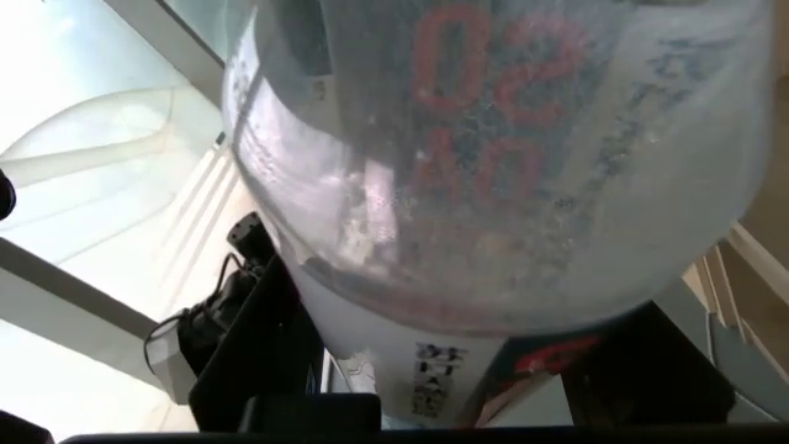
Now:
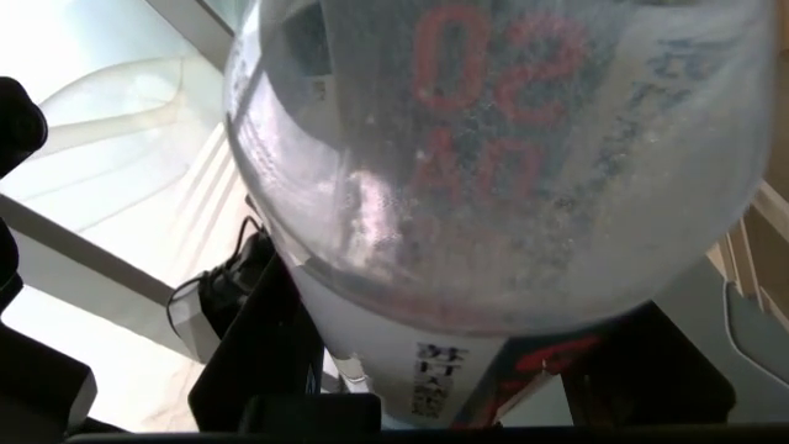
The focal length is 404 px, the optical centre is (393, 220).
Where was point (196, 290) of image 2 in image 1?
[175, 328]
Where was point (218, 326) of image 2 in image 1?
[197, 364]
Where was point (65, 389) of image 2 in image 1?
out of view
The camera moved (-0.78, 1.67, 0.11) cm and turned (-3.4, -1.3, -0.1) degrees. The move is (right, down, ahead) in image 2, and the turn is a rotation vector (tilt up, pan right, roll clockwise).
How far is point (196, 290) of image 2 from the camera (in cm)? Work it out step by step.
Same point in image 1: (175, 328)
Lens distortion: small
With the camera's turn undone = (175, 328) rotated by (3.4, 1.3, 0.1) degrees = (189, 301)
Parallax in y = 301 − 290 = 11 px
Pixels from centre = 301 − 220 = 81 px
Depth = (focal length × move down − pixels from centre × move ahead) ÷ parallax = (404 × 1.67 − 81 × 0.11) ÷ 11 = (674.68 − 8.91) ÷ 11 = 665.77 ÷ 11 = 60.5 cm
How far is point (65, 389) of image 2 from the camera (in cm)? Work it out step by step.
Same point in image 1: out of view, so can't triangulate
Depth ≈ 19.8 cm
